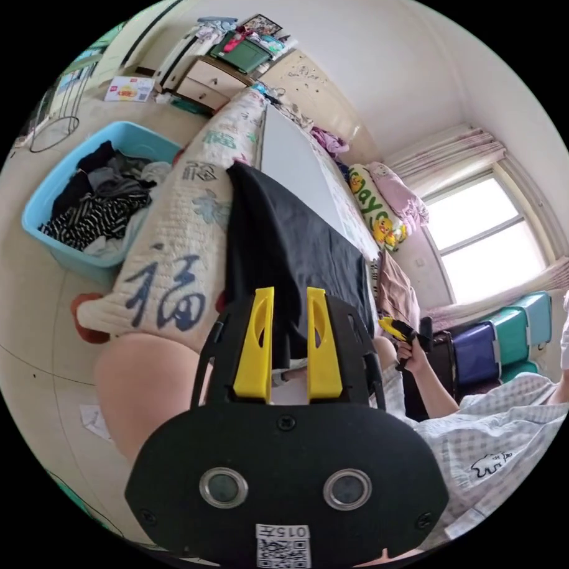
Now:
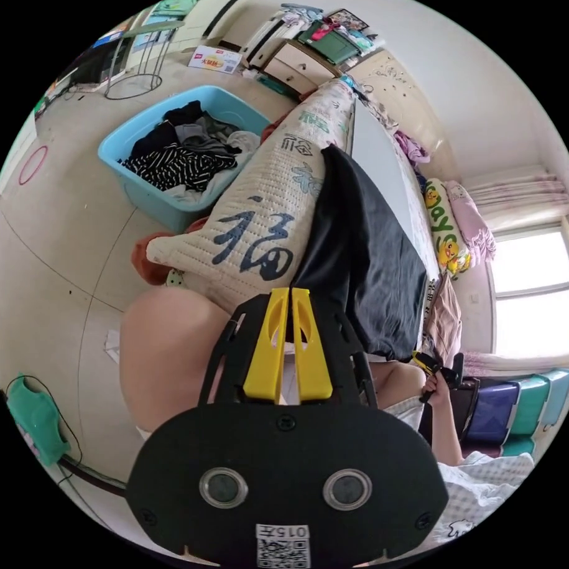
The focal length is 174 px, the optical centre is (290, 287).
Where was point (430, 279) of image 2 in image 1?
[370, 259]
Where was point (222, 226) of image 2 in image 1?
[128, 287]
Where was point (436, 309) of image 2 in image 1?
[384, 286]
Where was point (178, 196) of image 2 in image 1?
[100, 249]
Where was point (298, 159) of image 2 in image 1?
[200, 187]
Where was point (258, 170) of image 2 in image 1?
[160, 210]
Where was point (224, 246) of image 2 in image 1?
[136, 309]
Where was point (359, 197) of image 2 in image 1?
[268, 212]
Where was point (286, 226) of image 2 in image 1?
[191, 268]
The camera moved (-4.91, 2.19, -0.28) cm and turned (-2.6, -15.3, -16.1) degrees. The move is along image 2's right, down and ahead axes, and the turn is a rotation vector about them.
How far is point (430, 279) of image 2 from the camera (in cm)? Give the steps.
Match in image 1: (370, 259)
Lens distortion: too large to triangulate
Depth ≈ 84.2 cm
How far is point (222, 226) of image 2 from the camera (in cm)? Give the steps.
Match in image 1: (128, 287)
Lens distortion: too large to triangulate
Depth ≈ 19.6 cm
